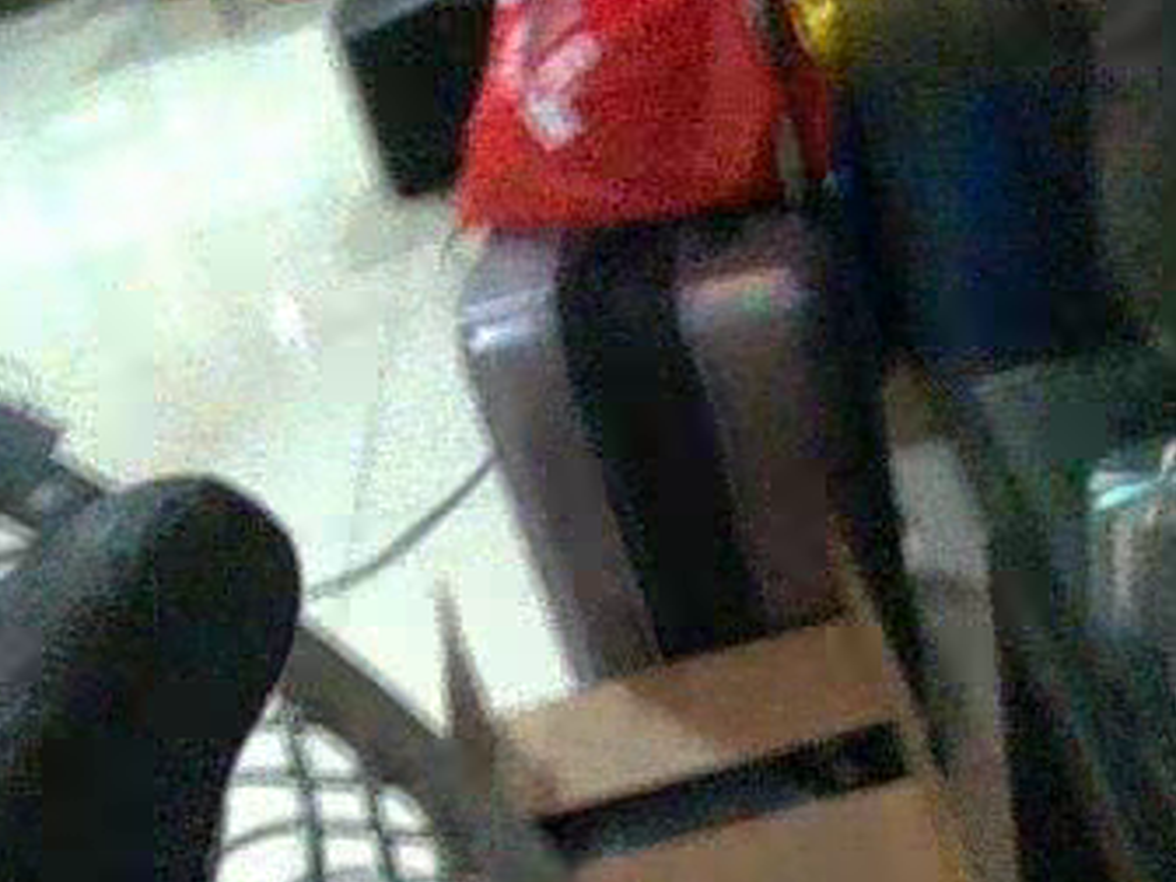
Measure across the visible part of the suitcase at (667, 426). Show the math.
True span: about 24.5 cm
Endpoints: (501, 471), (870, 372)
Apparent span = sqrt((870 - 501)^2 + (471 - 372)^2) = 382 px
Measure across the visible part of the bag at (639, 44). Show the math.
True span: about 17.0 cm
Endpoints: (493, 33), (765, 55)
Apparent span = sqrt((765 - 493)^2 + (55 - 33)^2) = 273 px
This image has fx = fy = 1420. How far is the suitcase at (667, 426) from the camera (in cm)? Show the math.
Distance from the camera = focal length * true span / apparent span = 1420 * 24.5 / 382 = 91.1 cm
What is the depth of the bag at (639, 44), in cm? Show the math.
Distance from the camera = focal length * true span / apparent span = 1420 * 17.0 / 273 = 88.4 cm
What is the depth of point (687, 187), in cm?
90.1
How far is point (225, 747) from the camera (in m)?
0.089
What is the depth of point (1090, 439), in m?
0.480
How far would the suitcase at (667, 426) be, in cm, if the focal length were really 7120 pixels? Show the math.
Distance from the camera = focal length * true span / apparent span = 7120 * 24.5 / 382 = 456.6 cm
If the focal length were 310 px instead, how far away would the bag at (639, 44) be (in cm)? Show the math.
Distance from the camera = focal length * true span / apparent span = 310 * 17.0 / 273 = 19.3 cm
